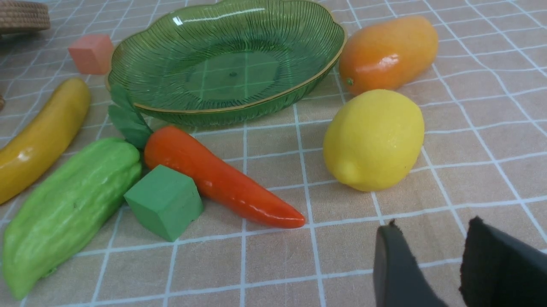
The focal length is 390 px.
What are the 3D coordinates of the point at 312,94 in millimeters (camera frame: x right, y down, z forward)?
(30, -65, 382)

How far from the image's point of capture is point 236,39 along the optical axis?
1.591ft

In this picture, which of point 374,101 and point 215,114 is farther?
point 215,114

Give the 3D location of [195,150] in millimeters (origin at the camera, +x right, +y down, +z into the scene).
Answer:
(-65, -7, 291)

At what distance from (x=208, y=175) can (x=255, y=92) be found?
148mm

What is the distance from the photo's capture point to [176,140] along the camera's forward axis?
0.297 meters

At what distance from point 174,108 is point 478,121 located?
0.921 feet

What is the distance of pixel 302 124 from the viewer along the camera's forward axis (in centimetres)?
35.1

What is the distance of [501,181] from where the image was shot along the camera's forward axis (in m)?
0.274

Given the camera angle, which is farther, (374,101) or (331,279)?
(374,101)

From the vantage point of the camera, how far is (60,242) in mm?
251

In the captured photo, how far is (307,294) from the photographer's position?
0.762 feet

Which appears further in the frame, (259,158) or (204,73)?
(204,73)

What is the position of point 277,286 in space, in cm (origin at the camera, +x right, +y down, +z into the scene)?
(-0.2, 7.8, 23.8)

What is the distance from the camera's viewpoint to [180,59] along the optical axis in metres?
0.464

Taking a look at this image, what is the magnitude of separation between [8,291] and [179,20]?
34.1 centimetres

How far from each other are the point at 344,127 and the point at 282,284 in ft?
0.354

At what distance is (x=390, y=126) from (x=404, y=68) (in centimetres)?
11.4

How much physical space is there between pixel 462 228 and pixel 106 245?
243mm

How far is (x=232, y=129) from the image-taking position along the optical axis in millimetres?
357

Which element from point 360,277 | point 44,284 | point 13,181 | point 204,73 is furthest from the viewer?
point 204,73

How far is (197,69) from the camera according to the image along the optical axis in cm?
44.7

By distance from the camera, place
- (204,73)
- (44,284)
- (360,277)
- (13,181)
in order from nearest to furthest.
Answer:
(360,277), (44,284), (13,181), (204,73)
